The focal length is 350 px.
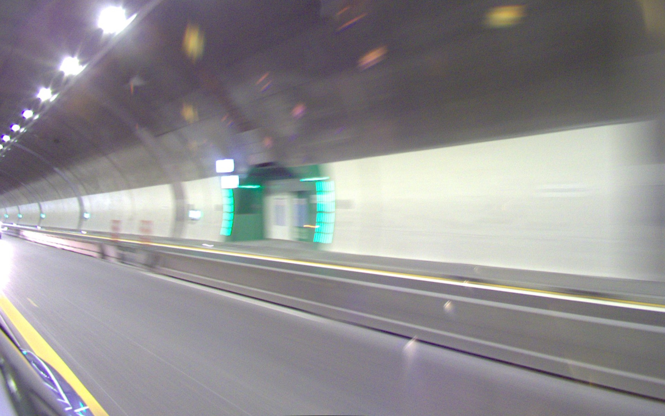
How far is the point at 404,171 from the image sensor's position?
394 inches

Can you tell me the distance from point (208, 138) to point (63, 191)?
29.1m

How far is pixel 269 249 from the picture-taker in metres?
13.2

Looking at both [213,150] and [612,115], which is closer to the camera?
[612,115]

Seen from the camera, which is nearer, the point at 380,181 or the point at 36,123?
the point at 380,181

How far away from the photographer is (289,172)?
14.5 meters

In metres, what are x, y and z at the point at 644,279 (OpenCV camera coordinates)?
(5.88, 1.32, 6.41)

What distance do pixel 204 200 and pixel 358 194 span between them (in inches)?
383

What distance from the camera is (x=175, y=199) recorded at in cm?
1982

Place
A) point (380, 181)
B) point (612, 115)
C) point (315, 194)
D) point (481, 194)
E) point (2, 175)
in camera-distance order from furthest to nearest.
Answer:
point (2, 175), point (315, 194), point (380, 181), point (481, 194), point (612, 115)

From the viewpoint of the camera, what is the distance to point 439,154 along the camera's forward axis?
9224mm

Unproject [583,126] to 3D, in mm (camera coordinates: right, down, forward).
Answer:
(5256, -1608, 7090)

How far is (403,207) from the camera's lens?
1013cm

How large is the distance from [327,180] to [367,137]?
227 centimetres

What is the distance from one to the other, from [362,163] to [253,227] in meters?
7.10

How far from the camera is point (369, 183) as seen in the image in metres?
10.9

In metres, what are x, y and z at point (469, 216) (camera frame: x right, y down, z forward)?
(3.64, 0.23, 8.84)

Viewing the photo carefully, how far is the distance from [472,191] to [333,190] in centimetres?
467

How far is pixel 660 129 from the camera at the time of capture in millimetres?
6407

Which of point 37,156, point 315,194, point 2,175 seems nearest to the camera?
point 315,194

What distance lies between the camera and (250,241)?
622 inches

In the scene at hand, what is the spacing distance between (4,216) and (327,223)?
9352 centimetres
